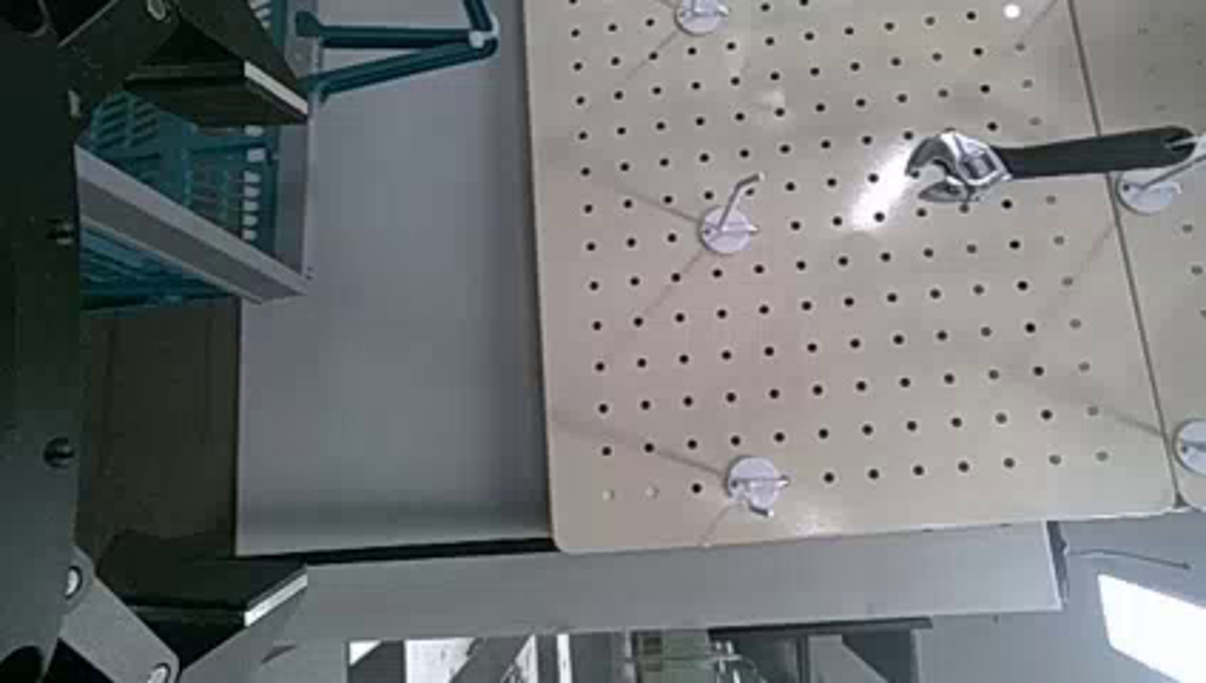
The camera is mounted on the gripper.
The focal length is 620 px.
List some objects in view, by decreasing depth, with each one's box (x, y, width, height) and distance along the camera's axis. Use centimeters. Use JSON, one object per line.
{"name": "white pegboard hook", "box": [700, 174, 65, 82], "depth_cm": 43.1}
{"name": "white pegboard", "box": [526, 0, 646, 552], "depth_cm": 42.2}
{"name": "white pegboard hook", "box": [1115, 137, 91, 79], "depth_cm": 41.2}
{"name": "white pegboard hook", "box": [725, 455, 66, 63], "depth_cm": 40.3}
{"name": "teal plastic basket", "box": [80, 0, 207, 310], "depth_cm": 35.0}

